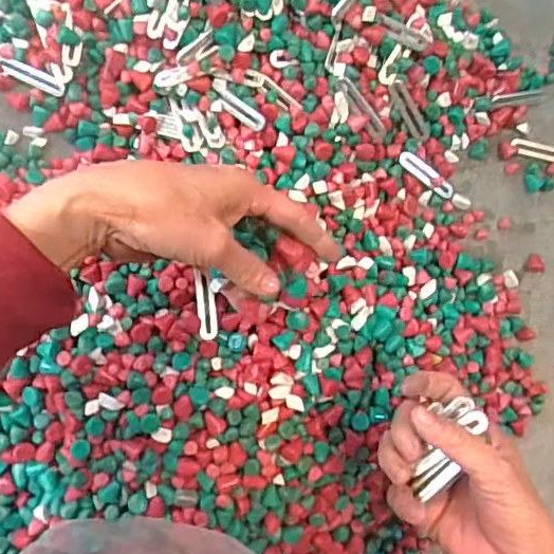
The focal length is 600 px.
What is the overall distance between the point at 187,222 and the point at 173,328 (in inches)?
6.37

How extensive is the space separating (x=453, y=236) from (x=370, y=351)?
129 millimetres

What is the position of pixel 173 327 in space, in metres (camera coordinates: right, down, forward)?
(-0.075, 0.036, 0.440)

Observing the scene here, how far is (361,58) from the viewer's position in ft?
1.517

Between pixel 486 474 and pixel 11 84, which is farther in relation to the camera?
pixel 11 84

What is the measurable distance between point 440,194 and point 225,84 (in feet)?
0.654

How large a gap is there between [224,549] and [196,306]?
165 mm

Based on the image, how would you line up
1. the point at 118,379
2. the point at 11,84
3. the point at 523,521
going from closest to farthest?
the point at 523,521 < the point at 118,379 < the point at 11,84

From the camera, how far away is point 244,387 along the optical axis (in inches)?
17.28

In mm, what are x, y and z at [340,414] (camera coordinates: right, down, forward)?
(49, 105, 460)

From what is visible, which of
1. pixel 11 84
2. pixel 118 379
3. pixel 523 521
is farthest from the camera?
pixel 11 84

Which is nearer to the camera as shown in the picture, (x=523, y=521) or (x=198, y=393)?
(x=523, y=521)

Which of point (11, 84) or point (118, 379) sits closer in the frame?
point (118, 379)

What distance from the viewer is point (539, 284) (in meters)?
0.524

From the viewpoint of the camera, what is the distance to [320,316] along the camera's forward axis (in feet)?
1.491

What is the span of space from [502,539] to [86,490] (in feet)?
0.944

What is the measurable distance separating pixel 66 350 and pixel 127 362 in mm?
45

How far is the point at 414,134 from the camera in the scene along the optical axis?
0.497m

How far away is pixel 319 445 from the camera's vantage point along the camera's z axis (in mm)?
447

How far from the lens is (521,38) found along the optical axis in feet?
1.714

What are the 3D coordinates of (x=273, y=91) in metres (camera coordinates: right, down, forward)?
(-0.003, -0.144, 0.464)

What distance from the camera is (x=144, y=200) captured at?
0.287m

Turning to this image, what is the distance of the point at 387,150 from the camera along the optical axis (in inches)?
19.44
